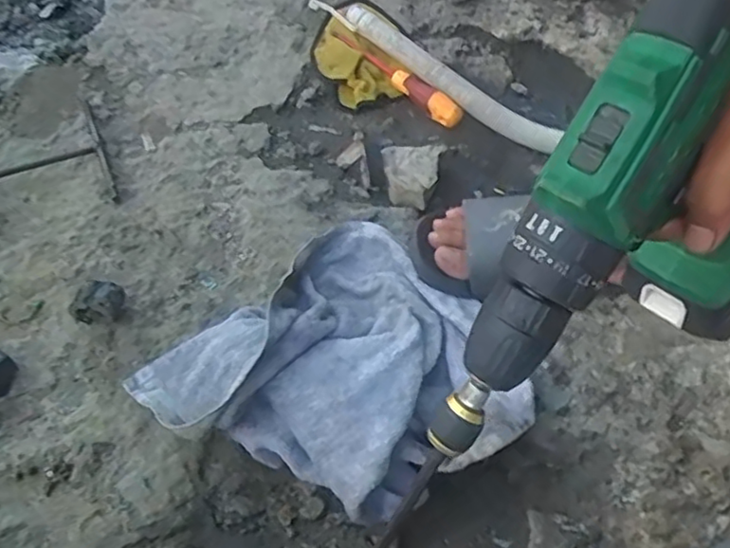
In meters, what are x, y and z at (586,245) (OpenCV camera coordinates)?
(0.092, -0.012, 0.267)

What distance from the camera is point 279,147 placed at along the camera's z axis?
79.0cm

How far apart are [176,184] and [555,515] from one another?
20.91 inches

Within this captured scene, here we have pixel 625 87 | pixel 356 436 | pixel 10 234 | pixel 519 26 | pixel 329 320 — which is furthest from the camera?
pixel 519 26

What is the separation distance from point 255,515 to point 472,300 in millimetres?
280

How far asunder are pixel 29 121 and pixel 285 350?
1.750 ft

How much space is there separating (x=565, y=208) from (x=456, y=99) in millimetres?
610

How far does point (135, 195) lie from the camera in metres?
0.739

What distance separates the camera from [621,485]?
56.3cm

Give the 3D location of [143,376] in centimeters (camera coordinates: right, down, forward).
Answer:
(-19.8, 9.2, 57.2)

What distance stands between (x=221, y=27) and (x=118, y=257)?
411mm

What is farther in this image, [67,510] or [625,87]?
[67,510]

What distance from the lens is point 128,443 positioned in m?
0.559

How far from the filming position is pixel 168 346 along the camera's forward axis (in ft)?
2.031

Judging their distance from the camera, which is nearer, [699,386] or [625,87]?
[625,87]

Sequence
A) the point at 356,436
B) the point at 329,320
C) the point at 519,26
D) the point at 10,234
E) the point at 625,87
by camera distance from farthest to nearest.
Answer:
1. the point at 519,26
2. the point at 10,234
3. the point at 329,320
4. the point at 356,436
5. the point at 625,87

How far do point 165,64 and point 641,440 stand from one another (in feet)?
2.438

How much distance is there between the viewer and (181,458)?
1.810 ft

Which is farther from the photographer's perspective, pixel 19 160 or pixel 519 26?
pixel 519 26

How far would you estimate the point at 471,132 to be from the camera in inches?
32.80

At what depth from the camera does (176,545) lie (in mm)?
512

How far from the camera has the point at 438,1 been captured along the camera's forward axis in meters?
0.969

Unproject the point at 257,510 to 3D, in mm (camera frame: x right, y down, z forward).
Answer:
(-91, 199, 540)
